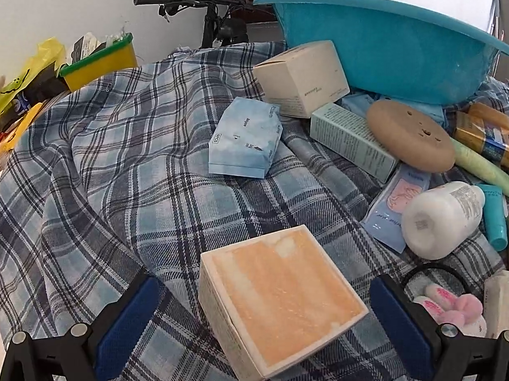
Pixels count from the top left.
The breadth of the blue tissue pack is about 2 inches.
The distance between the lens and the cream box is 7 inches.
